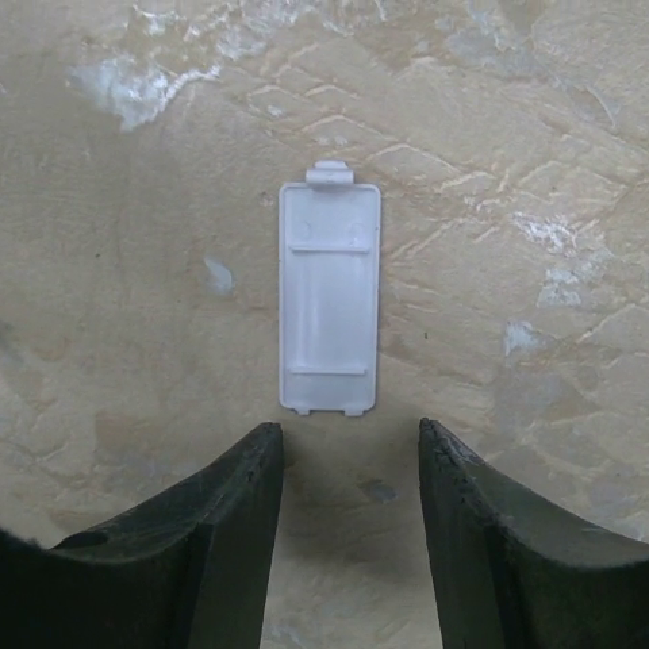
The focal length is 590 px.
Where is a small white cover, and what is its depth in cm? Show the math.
Pixel: (329, 206)
Edges: (330, 161), (330, 410)
Size in the image = 410 − 161 = 249 px
Actual size ≈ 6.1 cm
Depth = focal length × actual size / size in the image = 590 × 6.1 / 249 = 14.5 cm
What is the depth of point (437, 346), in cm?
14.8
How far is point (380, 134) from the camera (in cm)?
13.7
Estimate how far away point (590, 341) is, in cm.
14.8
